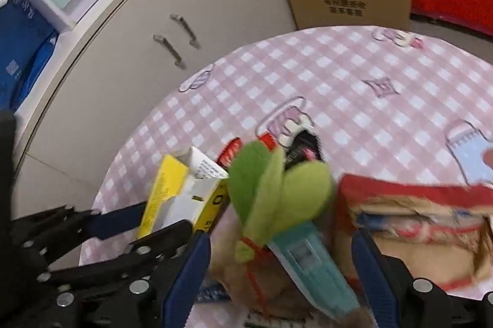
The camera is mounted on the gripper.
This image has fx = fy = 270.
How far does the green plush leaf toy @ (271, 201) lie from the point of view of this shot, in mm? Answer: Roughly 157 mm from the viewpoint.
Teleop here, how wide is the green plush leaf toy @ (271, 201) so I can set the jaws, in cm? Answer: I'd estimate 6.2 cm.
